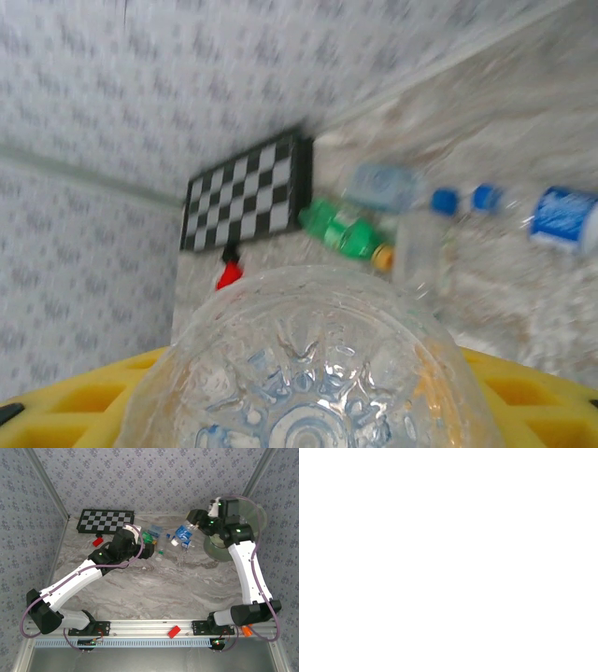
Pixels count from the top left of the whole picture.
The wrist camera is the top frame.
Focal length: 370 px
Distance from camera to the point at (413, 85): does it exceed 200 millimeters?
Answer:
yes
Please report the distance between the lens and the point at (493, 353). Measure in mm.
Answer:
381
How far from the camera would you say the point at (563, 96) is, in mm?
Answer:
393
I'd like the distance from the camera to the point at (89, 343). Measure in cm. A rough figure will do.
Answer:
76
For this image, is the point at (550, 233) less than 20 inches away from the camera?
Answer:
yes
